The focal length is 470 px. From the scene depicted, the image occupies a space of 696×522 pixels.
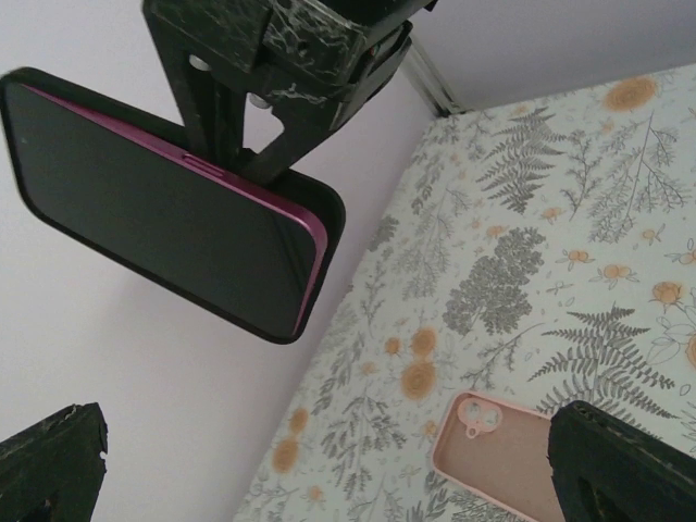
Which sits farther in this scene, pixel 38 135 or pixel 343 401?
pixel 343 401

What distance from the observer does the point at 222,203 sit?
16.7 centimetres

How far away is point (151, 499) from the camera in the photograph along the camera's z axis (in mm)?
464

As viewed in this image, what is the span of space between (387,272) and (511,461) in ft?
0.88

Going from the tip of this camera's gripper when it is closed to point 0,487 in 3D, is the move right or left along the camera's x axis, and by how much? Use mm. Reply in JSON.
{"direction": "left", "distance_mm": 45}

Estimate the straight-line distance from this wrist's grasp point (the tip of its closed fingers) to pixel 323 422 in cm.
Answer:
44.7

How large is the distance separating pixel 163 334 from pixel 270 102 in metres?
0.40

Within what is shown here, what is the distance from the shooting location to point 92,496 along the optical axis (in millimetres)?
88

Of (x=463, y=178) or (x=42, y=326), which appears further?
(x=463, y=178)

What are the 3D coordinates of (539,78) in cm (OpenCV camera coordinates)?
(24.6, -23.5, 61.9)

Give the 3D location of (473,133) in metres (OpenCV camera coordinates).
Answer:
(0.164, -0.168, 0.630)

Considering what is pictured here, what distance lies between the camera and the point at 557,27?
1.813 feet

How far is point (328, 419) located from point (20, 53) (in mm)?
447

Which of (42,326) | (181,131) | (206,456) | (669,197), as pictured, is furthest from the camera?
(206,456)

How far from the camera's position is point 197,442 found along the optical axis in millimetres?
494

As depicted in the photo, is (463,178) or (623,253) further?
(463,178)

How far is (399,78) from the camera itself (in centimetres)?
67.4

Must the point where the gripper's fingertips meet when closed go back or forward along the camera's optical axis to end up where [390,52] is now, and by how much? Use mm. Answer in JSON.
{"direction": "forward", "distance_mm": 29}

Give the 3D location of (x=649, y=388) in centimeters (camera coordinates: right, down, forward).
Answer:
(21.3, 9.0, 34.5)

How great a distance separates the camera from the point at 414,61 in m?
0.67

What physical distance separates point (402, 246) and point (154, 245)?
42.4 cm

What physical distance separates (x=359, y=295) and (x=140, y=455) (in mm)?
301

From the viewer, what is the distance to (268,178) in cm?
16.1

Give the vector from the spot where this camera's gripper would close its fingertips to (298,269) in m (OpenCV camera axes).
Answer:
(-0.014, -0.031, 0.077)

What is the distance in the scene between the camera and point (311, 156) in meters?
0.58

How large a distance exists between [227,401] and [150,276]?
13.38 inches

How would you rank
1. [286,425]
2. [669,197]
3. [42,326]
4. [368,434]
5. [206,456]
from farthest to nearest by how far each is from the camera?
[286,425] > [206,456] > [368,434] > [669,197] > [42,326]
